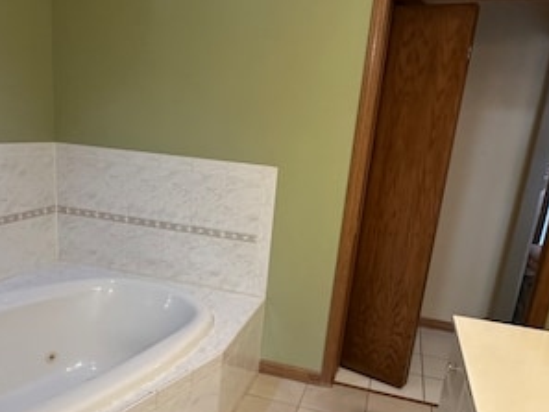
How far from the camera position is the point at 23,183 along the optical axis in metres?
2.39

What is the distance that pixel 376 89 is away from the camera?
2.22m

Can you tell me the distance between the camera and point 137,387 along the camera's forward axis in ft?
4.91

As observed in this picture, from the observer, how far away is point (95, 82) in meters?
2.51

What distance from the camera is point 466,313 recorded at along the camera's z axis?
11.1 feet

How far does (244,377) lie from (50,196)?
1.46 metres

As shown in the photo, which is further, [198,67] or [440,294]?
[440,294]

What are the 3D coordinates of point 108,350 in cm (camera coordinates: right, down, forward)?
(-84, 73, 225)

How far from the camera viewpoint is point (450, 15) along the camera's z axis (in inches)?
92.4

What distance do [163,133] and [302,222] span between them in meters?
0.85

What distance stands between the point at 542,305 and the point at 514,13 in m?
1.82

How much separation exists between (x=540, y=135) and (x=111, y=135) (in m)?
2.61

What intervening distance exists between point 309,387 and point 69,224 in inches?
64.1

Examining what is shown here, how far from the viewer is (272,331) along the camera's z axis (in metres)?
2.50

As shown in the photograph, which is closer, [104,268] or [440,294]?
[104,268]

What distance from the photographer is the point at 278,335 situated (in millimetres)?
2497

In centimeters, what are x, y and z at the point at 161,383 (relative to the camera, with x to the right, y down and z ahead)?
(-40, 63, 155)

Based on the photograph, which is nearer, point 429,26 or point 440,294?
point 429,26

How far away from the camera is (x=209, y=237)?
2.47m

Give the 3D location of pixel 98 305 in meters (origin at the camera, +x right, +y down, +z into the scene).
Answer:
(-0.90, 0.52, 2.31)

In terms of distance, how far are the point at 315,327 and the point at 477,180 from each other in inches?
62.8
